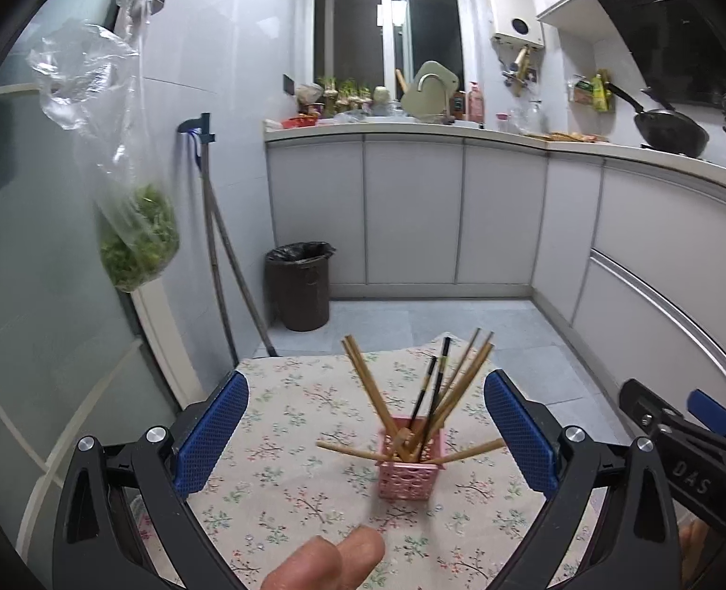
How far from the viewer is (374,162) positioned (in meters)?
1.064

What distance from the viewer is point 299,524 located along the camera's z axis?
275mm

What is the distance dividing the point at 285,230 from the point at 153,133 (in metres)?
0.804

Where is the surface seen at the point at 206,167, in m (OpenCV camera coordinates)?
(-0.336, -0.270, 0.511)

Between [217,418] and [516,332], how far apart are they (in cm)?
121.3

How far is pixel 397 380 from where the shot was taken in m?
0.509

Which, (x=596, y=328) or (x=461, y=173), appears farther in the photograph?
(x=461, y=173)

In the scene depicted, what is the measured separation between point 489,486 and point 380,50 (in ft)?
6.791

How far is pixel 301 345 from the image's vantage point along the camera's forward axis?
106.6cm

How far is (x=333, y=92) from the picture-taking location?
139.2cm

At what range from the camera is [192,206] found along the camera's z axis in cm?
61.7

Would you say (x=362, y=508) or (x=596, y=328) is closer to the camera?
(x=362, y=508)

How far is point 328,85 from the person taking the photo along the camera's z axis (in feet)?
4.577

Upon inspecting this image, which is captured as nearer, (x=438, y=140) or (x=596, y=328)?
(x=596, y=328)

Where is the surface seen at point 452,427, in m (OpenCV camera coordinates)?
(0.138, 0.207, 0.405)

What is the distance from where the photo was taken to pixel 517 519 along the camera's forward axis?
9.90 inches

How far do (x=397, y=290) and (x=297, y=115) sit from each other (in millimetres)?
1132

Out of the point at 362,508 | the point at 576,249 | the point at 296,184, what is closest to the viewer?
the point at 362,508

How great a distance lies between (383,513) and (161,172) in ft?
2.413

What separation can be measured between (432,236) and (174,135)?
3.345 ft

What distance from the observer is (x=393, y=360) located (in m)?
0.549

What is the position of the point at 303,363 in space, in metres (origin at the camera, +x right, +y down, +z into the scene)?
(-0.119, 0.136, 0.561)

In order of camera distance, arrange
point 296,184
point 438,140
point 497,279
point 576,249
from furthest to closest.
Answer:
1. point 497,279
2. point 296,184
3. point 438,140
4. point 576,249
